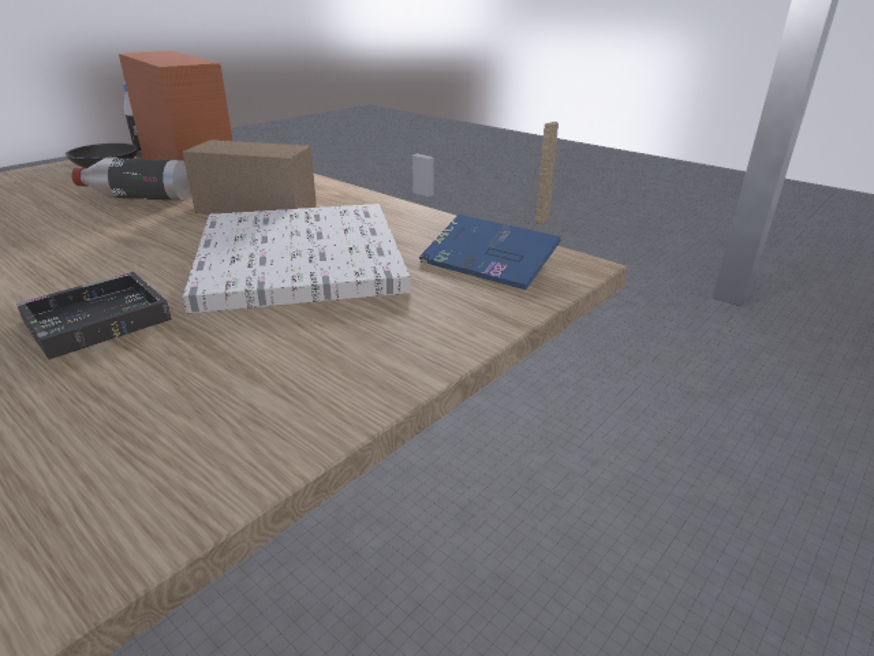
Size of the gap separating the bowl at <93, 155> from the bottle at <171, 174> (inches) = 4
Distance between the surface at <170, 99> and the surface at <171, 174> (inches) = 5
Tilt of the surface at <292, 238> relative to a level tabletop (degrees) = 0
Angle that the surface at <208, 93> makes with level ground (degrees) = 90
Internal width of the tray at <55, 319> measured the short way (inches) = 3
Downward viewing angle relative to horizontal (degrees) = 30
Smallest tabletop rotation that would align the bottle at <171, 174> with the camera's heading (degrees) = 85
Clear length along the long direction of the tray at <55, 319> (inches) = 4
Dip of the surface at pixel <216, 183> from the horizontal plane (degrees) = 90
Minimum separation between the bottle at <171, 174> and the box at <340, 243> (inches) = 5
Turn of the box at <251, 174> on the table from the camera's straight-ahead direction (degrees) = 78
